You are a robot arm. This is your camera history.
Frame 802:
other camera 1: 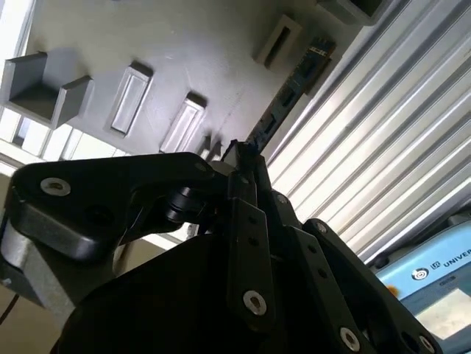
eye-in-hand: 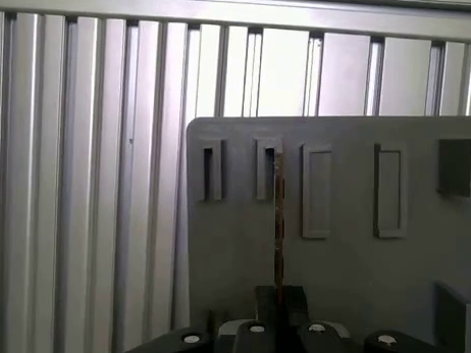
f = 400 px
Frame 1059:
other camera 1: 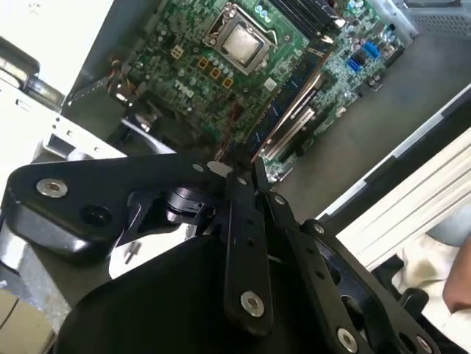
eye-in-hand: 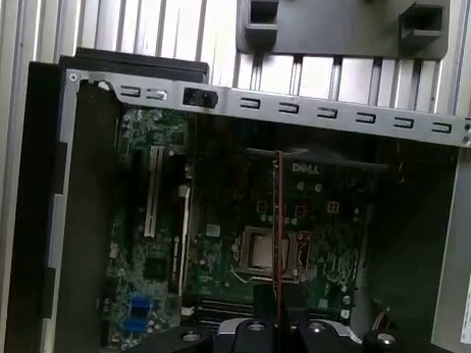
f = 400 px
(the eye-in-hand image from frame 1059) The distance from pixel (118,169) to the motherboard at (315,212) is 195 millimeters.
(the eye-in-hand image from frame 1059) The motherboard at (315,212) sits 390 millimeters from the camera.
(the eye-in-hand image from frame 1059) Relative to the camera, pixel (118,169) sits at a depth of 390 millimeters.
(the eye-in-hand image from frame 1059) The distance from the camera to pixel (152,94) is 230 millimeters.
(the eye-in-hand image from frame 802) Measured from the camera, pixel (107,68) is 261 millimeters away.
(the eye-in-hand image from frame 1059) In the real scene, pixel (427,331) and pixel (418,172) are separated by 112 millimeters, point to point.
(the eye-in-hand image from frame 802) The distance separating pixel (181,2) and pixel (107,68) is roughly 63 millimeters.
